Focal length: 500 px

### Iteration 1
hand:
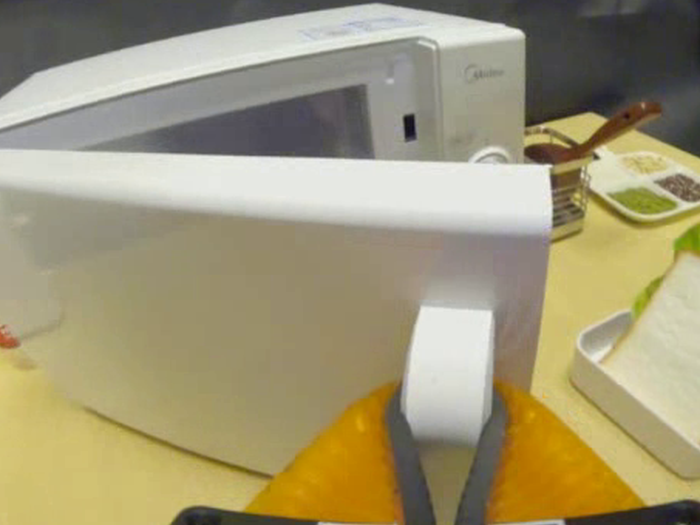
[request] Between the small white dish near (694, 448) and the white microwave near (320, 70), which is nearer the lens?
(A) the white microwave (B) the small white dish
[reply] B
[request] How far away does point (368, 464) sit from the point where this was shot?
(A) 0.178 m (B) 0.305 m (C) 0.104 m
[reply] C
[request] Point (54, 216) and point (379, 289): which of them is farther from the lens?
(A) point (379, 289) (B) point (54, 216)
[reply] B
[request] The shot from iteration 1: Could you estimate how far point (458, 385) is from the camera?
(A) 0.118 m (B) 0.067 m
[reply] A

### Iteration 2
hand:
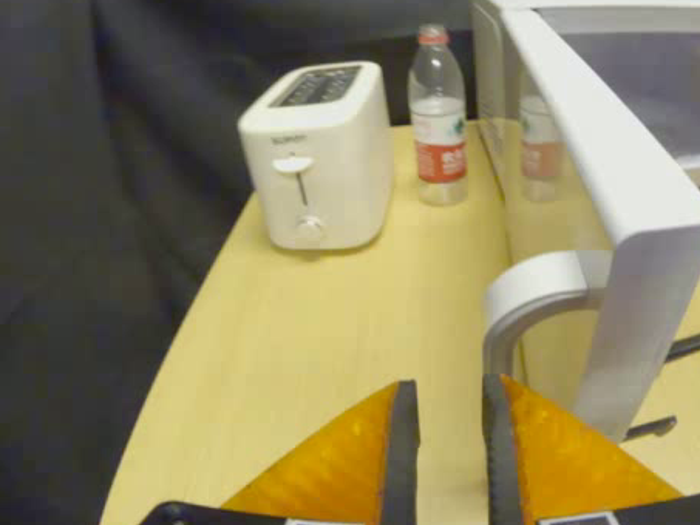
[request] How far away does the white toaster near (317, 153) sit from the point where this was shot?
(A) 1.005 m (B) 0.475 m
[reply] B
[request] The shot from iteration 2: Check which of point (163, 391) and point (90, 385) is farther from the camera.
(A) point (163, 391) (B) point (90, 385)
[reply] B

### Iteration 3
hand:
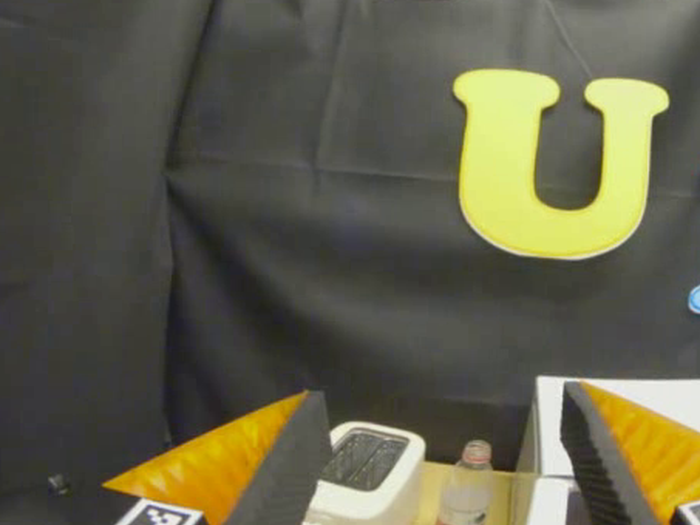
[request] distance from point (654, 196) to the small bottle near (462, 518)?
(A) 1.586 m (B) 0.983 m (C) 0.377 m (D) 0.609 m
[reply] D
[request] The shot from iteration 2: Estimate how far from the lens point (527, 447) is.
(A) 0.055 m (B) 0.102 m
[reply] B

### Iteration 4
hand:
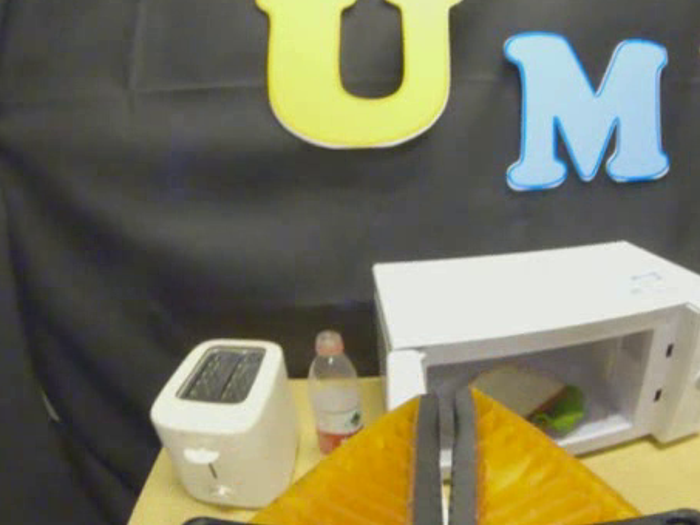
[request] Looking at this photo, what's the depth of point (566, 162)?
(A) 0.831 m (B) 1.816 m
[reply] A
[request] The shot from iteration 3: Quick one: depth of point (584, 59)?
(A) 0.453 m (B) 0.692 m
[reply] B
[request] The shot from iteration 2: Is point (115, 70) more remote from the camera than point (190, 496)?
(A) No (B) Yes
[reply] B

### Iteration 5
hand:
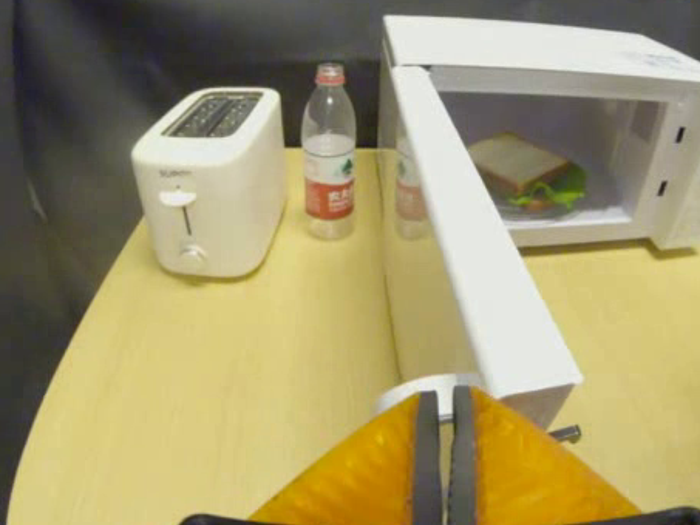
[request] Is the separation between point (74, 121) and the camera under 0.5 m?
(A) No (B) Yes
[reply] A
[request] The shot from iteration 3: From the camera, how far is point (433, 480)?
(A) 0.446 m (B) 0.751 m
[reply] B
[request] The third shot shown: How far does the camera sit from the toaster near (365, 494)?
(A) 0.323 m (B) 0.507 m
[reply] B
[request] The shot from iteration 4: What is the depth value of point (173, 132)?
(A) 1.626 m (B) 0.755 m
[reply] B
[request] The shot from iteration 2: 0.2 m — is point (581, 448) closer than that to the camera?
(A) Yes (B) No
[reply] A
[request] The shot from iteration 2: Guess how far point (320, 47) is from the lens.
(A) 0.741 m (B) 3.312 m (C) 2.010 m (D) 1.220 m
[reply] A
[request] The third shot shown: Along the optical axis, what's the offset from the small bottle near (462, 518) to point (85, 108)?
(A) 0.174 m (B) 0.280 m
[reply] A
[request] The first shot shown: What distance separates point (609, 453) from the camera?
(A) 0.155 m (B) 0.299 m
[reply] B
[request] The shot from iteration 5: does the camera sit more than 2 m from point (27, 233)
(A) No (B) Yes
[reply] A
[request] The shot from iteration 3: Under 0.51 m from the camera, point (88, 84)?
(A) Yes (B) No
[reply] B
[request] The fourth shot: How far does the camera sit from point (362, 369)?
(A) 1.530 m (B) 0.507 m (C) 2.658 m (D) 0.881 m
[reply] D
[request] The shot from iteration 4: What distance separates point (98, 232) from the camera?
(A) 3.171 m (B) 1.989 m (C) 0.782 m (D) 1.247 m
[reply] C
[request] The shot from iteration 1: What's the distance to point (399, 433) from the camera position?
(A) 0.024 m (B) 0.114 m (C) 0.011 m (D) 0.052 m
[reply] B
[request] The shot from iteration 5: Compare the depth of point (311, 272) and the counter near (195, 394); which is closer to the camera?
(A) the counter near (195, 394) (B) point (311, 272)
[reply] A
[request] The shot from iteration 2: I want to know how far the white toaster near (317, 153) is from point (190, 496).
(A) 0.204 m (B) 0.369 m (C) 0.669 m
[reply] B
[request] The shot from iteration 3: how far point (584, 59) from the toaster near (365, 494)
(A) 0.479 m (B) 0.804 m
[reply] B
